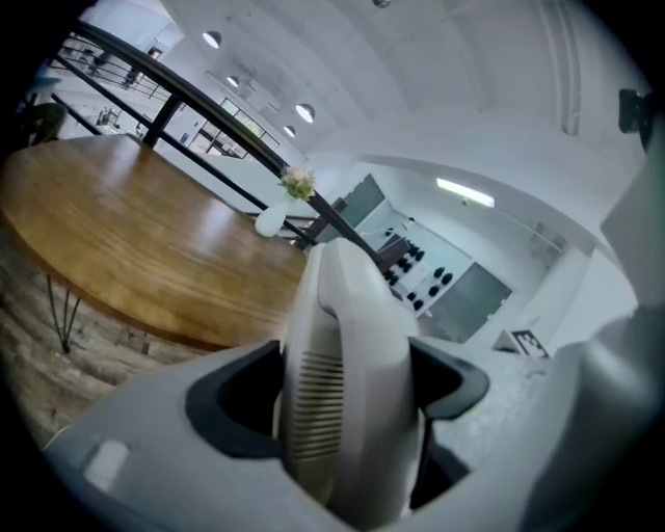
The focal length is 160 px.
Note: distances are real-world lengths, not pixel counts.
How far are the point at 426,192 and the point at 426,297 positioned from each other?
289.6cm

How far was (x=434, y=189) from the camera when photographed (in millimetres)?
3639

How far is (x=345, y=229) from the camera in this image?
3.980 feet

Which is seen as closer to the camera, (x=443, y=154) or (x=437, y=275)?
(x=443, y=154)

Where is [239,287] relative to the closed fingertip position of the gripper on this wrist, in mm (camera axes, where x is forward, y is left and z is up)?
(301, 289, -9)

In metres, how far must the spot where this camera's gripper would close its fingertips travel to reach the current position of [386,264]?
1.67

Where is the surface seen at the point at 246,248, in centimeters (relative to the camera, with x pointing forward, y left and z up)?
(57.5, 35.9, 6.8)

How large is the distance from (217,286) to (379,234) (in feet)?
16.17

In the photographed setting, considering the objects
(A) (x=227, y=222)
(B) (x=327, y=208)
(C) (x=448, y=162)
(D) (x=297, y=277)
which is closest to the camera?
(A) (x=227, y=222)

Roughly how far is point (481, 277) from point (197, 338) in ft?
14.27

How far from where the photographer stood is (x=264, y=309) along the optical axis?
1.403 feet

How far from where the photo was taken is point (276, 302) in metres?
0.49

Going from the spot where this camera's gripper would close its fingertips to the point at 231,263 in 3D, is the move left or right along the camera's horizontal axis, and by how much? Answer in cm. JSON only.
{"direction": "left", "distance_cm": 34.5}

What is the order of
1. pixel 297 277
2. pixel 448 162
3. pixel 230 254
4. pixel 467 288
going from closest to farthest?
pixel 230 254 < pixel 297 277 < pixel 448 162 < pixel 467 288

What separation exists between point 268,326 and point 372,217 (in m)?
4.88

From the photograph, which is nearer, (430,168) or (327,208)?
(327,208)

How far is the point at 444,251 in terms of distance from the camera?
11.423ft

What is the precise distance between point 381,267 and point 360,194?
3201mm

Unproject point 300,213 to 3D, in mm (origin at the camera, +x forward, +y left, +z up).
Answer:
(2578, 614, 898)

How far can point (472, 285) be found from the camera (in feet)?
9.44

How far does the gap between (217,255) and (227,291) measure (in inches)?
5.52

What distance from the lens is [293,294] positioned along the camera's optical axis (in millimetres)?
613

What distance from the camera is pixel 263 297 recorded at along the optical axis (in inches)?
18.11

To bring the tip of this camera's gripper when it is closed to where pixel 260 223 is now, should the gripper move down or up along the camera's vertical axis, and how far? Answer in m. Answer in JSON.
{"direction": "up", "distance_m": 0.268}

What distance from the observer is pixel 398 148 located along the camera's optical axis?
6.803 feet

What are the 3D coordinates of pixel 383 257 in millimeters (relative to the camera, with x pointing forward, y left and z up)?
(1653, -511, 93)

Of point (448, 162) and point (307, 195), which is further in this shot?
point (448, 162)
